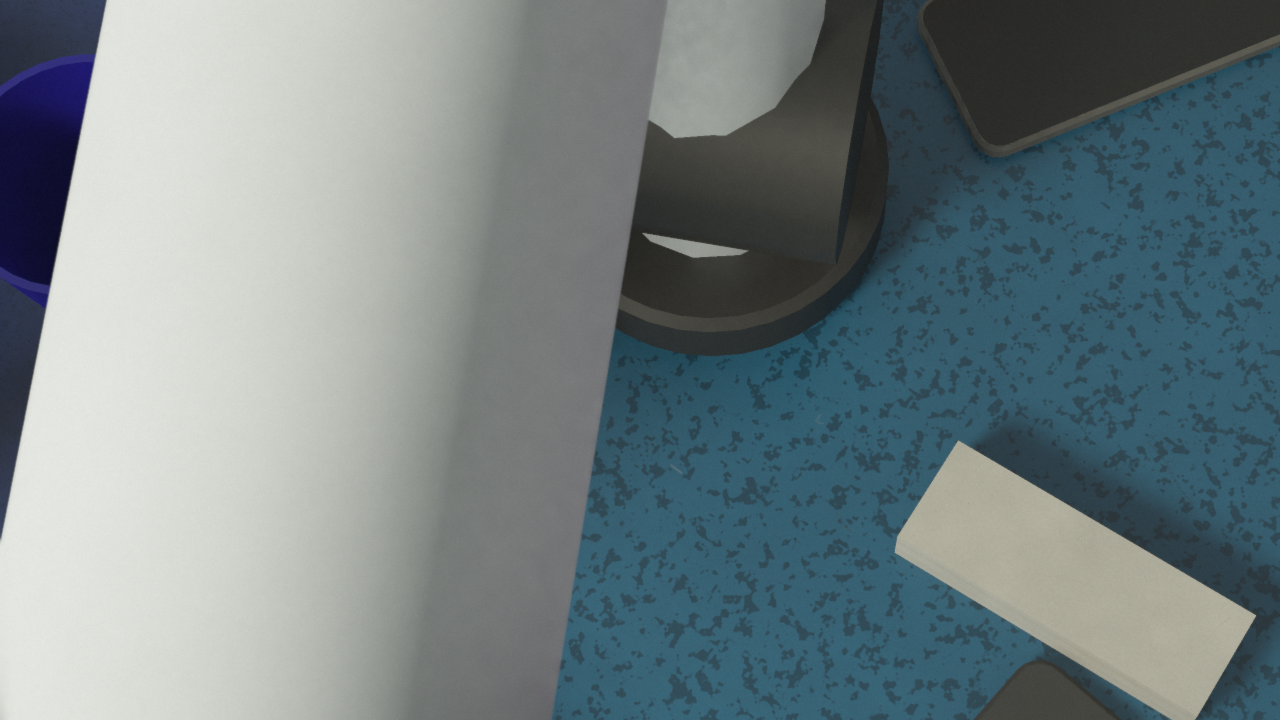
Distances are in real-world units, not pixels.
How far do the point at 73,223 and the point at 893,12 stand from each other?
677mm

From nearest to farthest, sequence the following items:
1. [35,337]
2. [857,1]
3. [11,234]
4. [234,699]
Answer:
[234,699]
[857,1]
[11,234]
[35,337]

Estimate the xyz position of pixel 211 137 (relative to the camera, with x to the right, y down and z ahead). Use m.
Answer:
(-0.054, -0.028, 0.309)

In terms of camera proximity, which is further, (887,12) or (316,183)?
(887,12)

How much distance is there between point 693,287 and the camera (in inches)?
35.35

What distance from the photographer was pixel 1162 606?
0.862 metres

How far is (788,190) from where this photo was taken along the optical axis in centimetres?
81.8

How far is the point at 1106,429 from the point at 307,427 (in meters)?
0.644

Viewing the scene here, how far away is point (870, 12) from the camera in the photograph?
819 millimetres

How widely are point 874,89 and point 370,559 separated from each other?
0.681 m

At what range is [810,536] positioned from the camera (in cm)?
90.1

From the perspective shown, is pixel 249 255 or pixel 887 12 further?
pixel 887 12

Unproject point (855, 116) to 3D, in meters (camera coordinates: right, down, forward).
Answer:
(0.071, -0.081, 0.812)

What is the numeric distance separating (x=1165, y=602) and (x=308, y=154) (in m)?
0.611

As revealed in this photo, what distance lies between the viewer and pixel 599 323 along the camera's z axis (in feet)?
1.090

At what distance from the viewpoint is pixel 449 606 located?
1.007 feet

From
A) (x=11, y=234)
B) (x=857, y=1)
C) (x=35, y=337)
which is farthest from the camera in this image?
(x=35, y=337)

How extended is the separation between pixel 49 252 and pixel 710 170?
10.43 inches

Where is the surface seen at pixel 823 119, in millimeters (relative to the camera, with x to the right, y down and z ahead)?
(61, -79, 808)

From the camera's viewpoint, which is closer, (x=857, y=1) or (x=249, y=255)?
(x=249, y=255)

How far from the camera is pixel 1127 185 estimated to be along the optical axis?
93.9cm

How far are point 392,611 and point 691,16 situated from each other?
1.561 ft

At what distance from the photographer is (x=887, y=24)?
3.172ft
